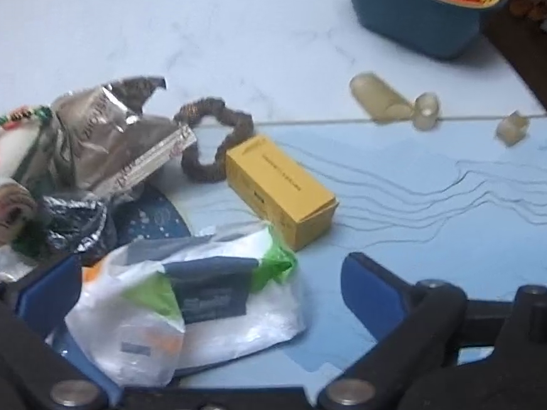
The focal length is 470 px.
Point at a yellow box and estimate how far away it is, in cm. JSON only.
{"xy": [277, 186], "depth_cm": 27.2}
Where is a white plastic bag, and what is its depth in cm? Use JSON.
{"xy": [192, 296], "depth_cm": 21.1}
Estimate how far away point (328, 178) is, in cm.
31.7
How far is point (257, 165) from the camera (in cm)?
28.5
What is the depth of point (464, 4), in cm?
34.4
